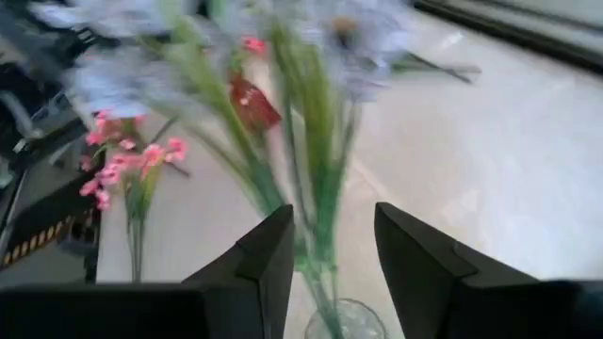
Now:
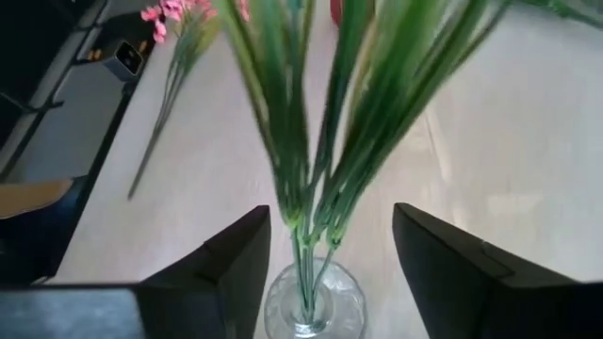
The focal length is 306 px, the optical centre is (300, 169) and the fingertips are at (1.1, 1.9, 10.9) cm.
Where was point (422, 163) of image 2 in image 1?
[370, 204]
